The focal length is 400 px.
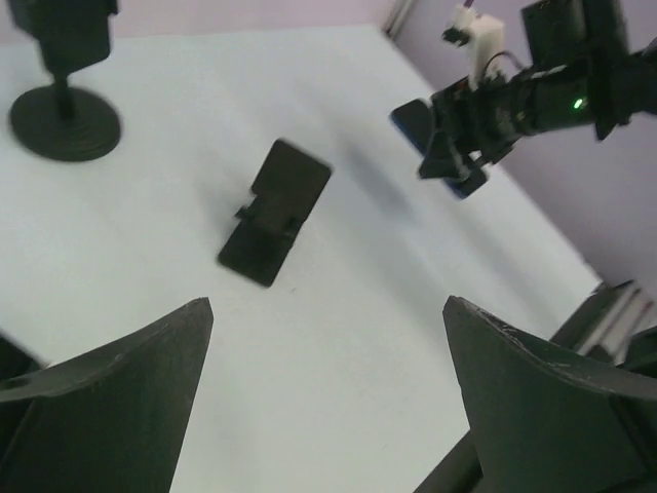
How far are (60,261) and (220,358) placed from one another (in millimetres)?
187

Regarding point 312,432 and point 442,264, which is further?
point 442,264

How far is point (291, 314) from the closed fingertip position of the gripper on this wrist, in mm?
320

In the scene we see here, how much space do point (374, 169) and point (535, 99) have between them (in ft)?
0.947

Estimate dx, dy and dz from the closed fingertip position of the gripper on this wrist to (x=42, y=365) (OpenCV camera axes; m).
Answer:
(-0.222, 0.071, 0.158)

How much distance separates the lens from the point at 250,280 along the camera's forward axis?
1.517ft

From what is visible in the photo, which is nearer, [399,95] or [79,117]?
[79,117]

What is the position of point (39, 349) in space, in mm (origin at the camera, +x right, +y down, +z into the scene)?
(-261, 89, 354)

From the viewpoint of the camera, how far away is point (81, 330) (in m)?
0.374

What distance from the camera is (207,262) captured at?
0.456 m

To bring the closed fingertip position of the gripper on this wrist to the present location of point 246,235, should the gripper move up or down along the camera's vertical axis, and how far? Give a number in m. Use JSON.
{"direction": "up", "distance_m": 0.034}

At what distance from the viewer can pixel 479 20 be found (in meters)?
0.404

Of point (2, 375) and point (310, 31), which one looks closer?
point (2, 375)

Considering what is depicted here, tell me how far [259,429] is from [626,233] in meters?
0.717

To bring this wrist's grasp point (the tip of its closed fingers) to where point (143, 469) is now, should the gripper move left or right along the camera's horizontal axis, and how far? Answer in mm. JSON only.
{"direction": "left", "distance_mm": 43}

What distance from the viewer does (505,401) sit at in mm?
97

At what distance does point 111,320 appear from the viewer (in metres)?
0.388

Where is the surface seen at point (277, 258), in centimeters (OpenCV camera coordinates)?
(-6.5, 1.0, 47.9)

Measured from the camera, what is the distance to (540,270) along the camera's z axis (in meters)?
0.667

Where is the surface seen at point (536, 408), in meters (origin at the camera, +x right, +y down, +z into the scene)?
(0.042, 0.033, 0.083)

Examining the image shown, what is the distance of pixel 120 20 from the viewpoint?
0.554 m

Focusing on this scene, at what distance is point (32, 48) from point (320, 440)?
594 mm

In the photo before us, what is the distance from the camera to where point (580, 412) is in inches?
2.68

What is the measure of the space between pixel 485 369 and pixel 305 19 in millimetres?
800

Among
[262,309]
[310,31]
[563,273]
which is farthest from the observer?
[310,31]

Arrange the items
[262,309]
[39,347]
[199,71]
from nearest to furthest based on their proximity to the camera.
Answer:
[39,347], [262,309], [199,71]

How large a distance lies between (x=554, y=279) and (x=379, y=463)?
0.446 meters
